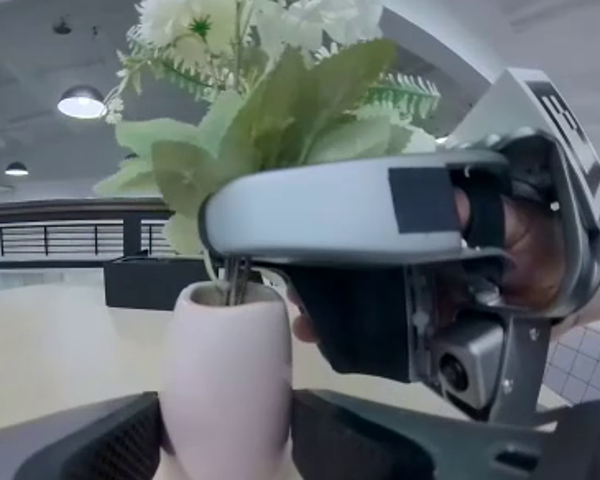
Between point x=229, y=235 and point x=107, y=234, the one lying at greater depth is point x=107, y=234.
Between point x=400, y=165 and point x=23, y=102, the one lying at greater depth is point x=23, y=102.
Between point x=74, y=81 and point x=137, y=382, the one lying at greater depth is point x=74, y=81.
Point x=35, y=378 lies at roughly 12.3 centimetres from the camera.
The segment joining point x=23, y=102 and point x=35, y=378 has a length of 493.6 centimetres.
